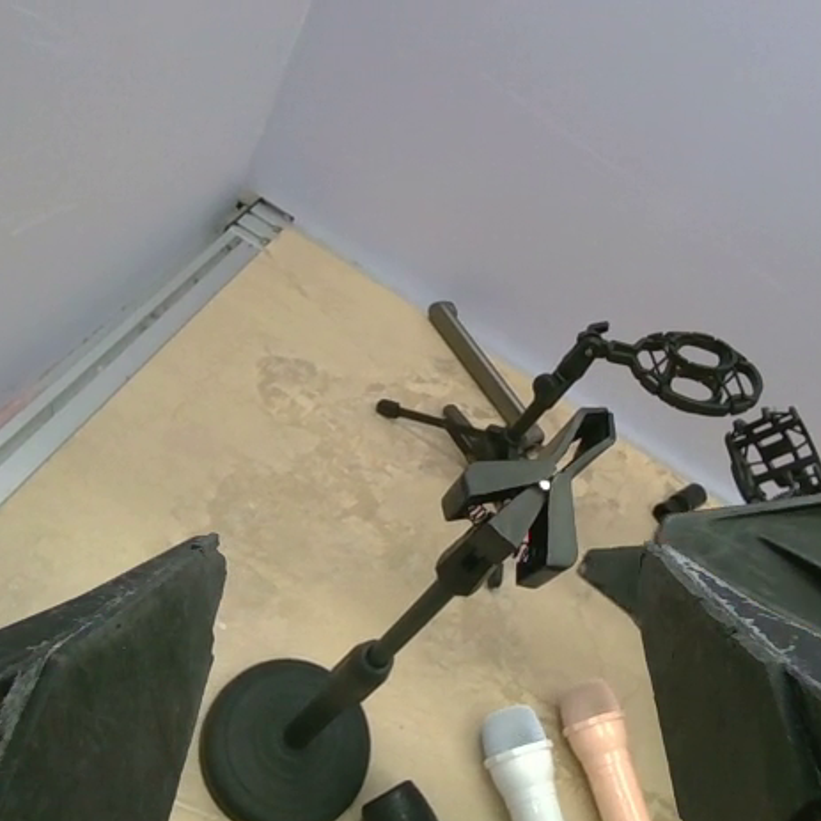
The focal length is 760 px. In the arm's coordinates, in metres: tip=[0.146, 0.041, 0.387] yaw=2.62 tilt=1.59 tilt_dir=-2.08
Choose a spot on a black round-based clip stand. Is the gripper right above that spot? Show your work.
Black round-based clip stand: pixel (286, 788)
Going straight down, the gripper lands: below the image
Error right in the image ≈ 0.074 m
Error up in the image ≈ 0.075 m
Image right, in the arm's axes = (cos(yaw), sin(yaw)) = (cos(2.62), sin(2.62)) = (-0.867, 0.498)
Image up, in the arm's axes = (-sin(yaw), cos(yaw)) = (-0.498, -0.867)
Move = error right · image right + error up · image up = 0.074 · (-0.867, 0.498) + 0.075 · (-0.498, -0.867) = (-0.102, -0.028) m
Goal = tip + move = (0.146, 0.041) + (-0.102, -0.028) = (0.044, 0.013) m
Distance to move = √((-0.102)² + (-0.028)²) = 0.106 m
Lined up (within 0.02 m)? 0.106 ≥ 0.02, so no
